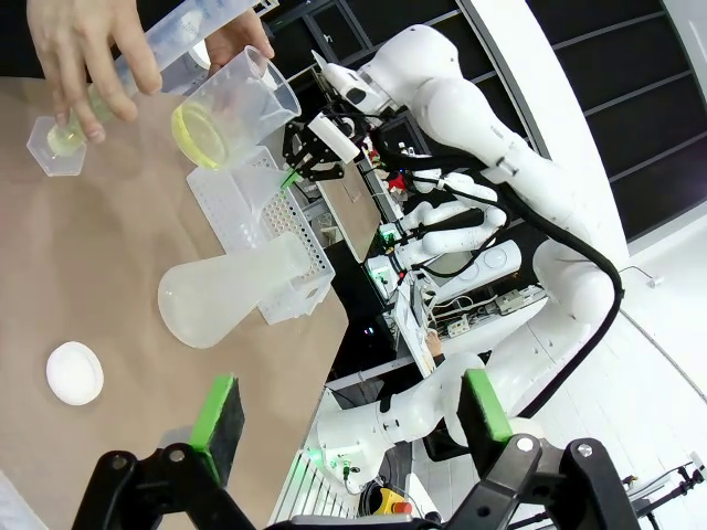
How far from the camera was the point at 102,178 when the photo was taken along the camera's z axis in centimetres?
39.4

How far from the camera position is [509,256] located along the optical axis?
152.86 inches

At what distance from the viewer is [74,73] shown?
0.22 meters

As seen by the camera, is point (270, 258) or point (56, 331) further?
point (270, 258)

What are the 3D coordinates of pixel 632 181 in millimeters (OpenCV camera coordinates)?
(3401, -1113, 3927)

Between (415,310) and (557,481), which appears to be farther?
(415,310)

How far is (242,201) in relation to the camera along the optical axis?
554 millimetres

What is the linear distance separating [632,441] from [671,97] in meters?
3.99

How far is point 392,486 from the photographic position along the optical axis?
0.98m

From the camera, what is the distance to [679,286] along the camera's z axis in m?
3.23

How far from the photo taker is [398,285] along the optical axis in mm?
2015

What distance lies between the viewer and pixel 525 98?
374.6cm

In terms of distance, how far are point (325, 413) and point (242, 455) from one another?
0.48 metres

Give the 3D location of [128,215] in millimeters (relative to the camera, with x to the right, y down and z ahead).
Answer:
(-262, -68, 418)

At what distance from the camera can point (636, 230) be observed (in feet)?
13.61

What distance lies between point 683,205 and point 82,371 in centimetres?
589.3

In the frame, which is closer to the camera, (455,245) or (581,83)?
(455,245)

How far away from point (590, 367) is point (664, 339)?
0.79 meters

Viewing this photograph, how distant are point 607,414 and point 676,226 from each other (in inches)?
120.96

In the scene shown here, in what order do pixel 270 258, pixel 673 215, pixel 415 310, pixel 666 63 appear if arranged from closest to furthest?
pixel 270 258, pixel 415 310, pixel 666 63, pixel 673 215

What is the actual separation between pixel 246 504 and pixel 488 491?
1.328ft

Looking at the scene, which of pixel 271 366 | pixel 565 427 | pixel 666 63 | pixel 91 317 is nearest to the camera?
pixel 91 317

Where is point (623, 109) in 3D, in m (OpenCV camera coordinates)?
(3.144, -1.892, 3.599)
